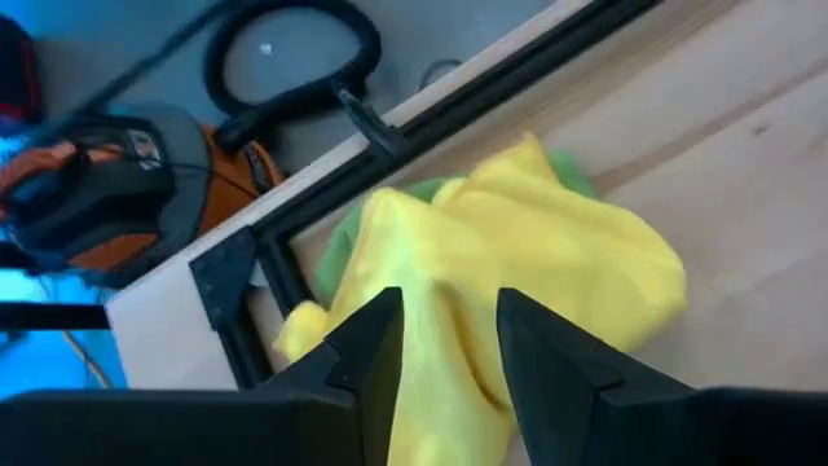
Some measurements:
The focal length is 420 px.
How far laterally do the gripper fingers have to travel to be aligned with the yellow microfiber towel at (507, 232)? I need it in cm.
3.4cm right

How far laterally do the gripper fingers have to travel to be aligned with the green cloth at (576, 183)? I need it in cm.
9.2cm right

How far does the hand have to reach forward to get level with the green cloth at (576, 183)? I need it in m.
approx. 0.168m

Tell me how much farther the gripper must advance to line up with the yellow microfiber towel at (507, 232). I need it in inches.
approx. 3.9in

